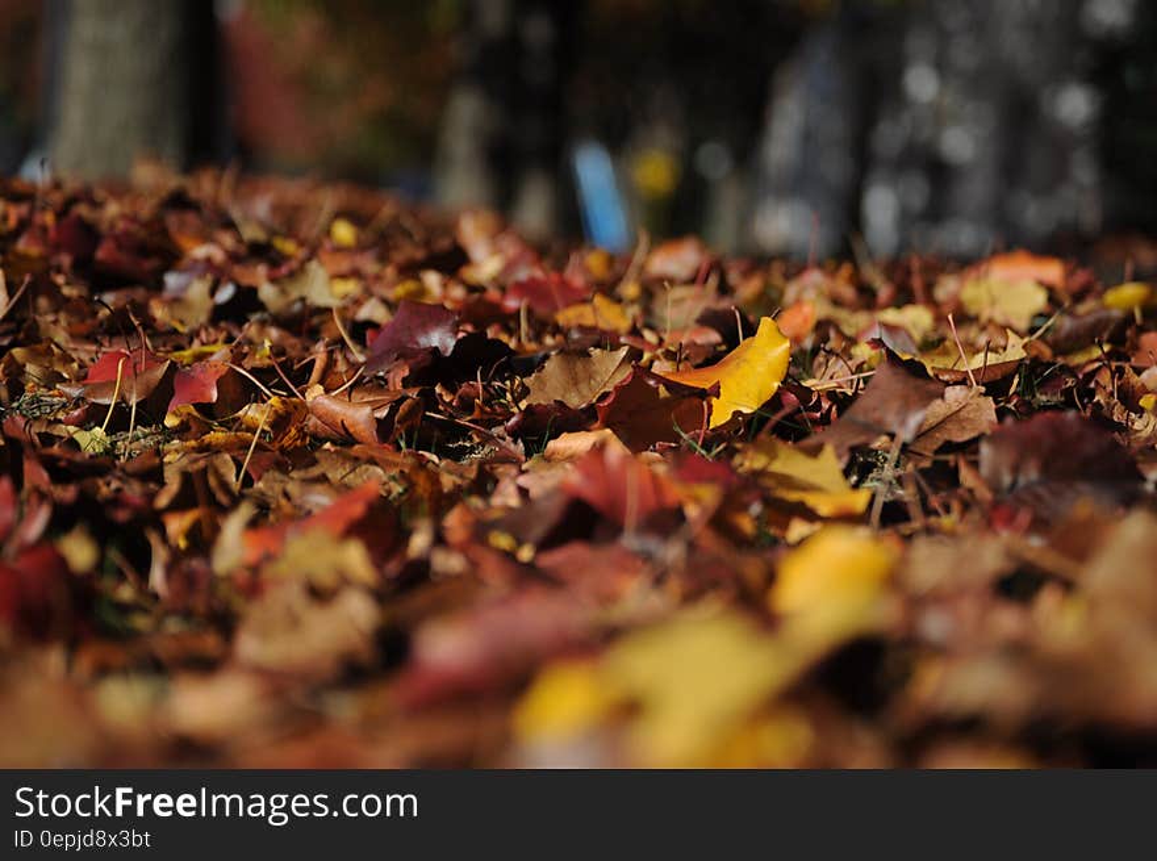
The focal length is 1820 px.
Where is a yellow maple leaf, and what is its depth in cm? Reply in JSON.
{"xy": [693, 682], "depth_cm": 80.7}
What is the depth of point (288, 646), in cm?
89.4
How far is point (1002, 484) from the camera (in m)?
1.097
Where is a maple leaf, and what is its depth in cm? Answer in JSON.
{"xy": [743, 373], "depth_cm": 125.7}
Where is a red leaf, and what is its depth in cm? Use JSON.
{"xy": [619, 487], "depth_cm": 103.9}
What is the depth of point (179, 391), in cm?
131.4
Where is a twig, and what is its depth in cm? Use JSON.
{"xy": [885, 481], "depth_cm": 118.6}
